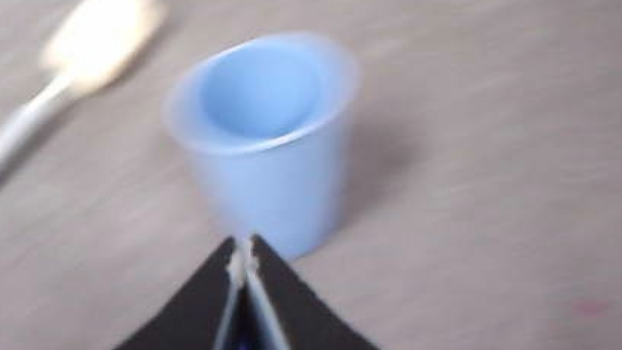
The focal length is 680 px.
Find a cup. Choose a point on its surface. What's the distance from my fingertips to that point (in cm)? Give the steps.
Where the fingertips would meet: at (243, 253), depth ≈ 13.4 cm
Cup: at (257, 117), depth ≈ 38.1 cm
Ahead = object depth - fingertip depth = 38.1 - 13.4 = 24.7 cm
Right of the fingertips ≈ 0.7 cm
Down from the fingertips ≈ -2.8 cm
Total distance = sqrt(ahead^2 + right^2 + down^2) = sqrt(24.7^2 + 0.7^2 + (-2.8)^2) = 24.9 cm
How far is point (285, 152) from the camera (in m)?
0.309
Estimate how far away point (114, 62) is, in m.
0.523
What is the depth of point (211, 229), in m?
0.419
